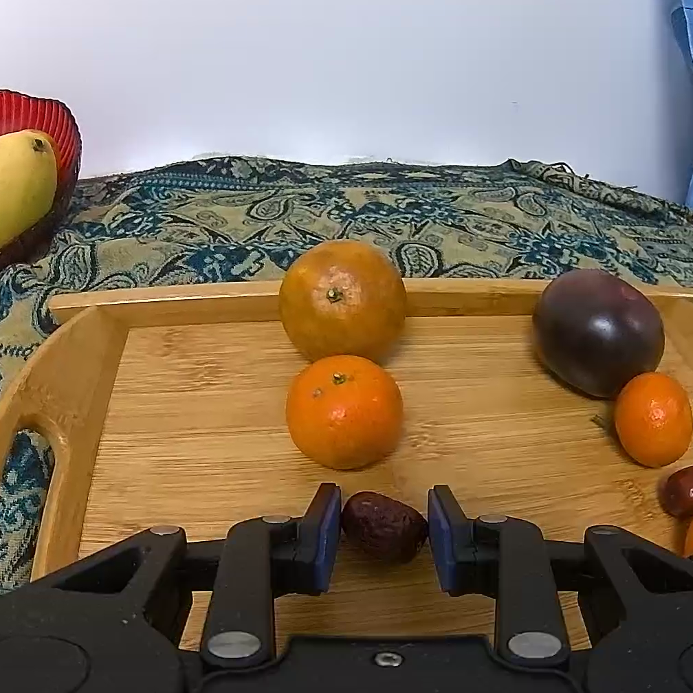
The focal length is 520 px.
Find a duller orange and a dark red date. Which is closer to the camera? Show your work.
Duller orange: pixel (342, 300), depth: about 19.7 cm
Dark red date: pixel (383, 527), depth: about 15.6 cm
Compare the depths: 15.6 < 19.7
Closer to the camera: dark red date
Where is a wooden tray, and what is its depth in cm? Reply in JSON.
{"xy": [198, 414], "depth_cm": 20.0}
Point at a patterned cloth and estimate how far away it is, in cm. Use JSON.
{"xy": [459, 221], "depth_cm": 37.8}
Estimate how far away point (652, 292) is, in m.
0.279
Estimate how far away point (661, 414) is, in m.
0.184
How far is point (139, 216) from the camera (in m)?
0.344
